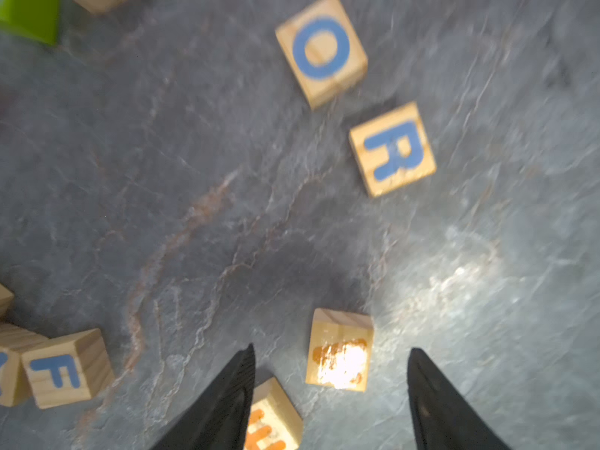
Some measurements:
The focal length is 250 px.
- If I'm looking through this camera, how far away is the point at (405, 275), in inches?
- Its depth is about 4.9 in.
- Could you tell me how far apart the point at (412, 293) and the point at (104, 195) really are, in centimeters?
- They're about 16.7 cm apart.
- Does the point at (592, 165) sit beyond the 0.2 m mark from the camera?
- no
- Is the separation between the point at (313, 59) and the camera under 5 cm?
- no
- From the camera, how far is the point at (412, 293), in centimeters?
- Looks like 12.5 cm.
